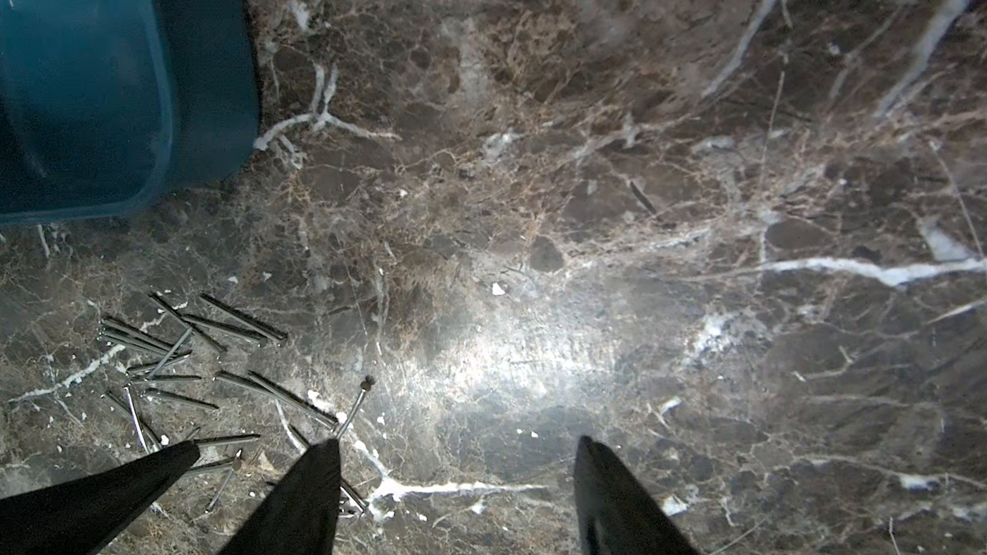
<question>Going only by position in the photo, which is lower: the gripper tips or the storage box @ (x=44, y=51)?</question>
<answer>the gripper tips</answer>
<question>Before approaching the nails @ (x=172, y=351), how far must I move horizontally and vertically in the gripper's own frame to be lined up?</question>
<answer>left by 21cm; down by 12cm</answer>
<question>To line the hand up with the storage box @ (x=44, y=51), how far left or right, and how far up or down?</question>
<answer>left by 28cm; up by 7cm</answer>
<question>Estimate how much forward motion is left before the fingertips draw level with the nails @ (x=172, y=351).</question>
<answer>approx. 16cm</answer>
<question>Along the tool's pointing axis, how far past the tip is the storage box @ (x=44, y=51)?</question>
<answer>approx. 22cm</answer>
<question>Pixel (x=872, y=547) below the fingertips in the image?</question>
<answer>yes</answer>
